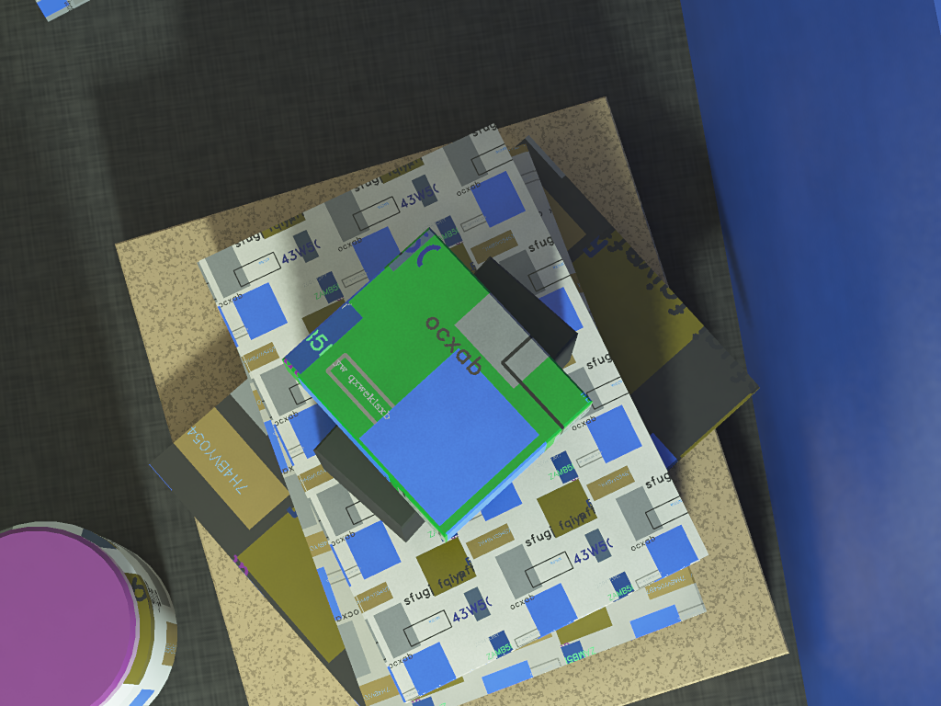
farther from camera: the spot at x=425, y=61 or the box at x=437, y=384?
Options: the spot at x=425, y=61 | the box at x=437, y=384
the spot at x=425, y=61
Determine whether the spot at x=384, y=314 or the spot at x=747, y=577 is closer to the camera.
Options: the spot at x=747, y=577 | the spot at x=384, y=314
the spot at x=384, y=314
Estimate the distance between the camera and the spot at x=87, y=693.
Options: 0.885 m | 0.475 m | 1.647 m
0.885 m
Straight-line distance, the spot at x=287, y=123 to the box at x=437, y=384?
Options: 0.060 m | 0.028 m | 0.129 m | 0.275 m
0.275 m
